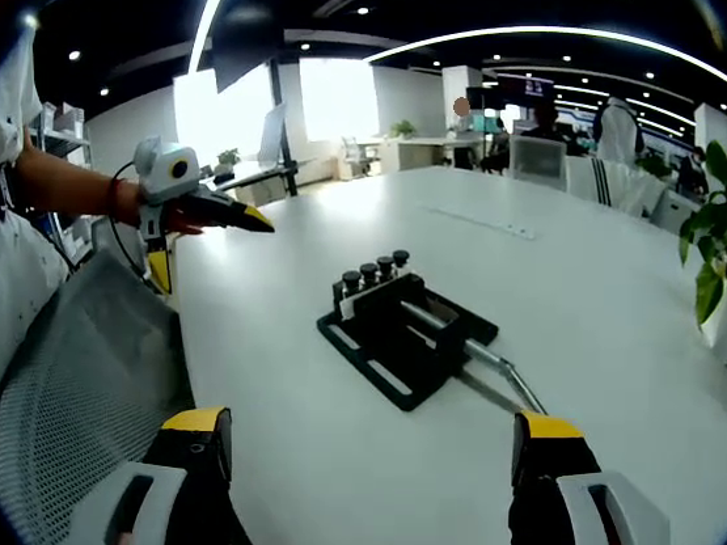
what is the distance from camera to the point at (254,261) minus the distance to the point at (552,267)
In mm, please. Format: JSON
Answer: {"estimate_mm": 112}
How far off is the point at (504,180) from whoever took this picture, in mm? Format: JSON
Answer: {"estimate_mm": 973}
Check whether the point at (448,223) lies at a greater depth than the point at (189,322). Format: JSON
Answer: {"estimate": true}
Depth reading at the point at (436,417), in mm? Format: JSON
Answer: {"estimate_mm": 195}
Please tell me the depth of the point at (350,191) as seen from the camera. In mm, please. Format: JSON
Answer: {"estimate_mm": 897}
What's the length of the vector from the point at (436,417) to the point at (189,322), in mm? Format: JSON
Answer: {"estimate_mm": 338}
